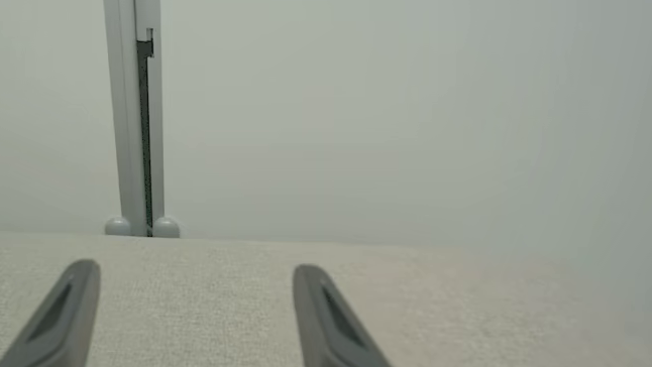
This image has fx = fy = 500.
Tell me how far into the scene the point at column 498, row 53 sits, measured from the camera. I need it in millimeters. about 669 mm
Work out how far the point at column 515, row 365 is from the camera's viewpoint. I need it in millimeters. about 307 mm
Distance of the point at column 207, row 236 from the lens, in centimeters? about 71.8 cm
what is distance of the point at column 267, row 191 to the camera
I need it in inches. about 27.6 in
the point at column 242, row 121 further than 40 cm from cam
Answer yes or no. yes
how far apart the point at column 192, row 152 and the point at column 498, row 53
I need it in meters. about 0.391 m
